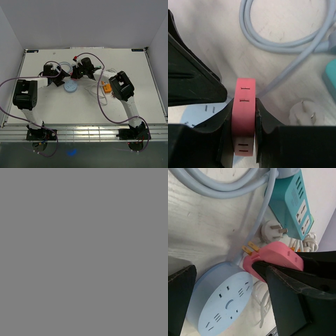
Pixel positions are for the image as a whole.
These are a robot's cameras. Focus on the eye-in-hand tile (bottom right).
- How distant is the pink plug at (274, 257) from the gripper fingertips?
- 5.0 centimeters
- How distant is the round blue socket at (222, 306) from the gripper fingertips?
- 5.5 centimeters
